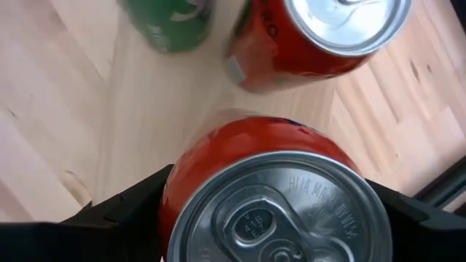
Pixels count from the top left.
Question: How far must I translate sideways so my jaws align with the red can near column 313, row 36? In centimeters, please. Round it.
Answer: 2cm right

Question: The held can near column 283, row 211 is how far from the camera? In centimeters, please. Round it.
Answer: ~6cm

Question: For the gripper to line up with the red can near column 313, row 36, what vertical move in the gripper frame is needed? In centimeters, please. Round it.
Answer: 6cm up

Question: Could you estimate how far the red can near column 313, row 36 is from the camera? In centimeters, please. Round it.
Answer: ~9cm

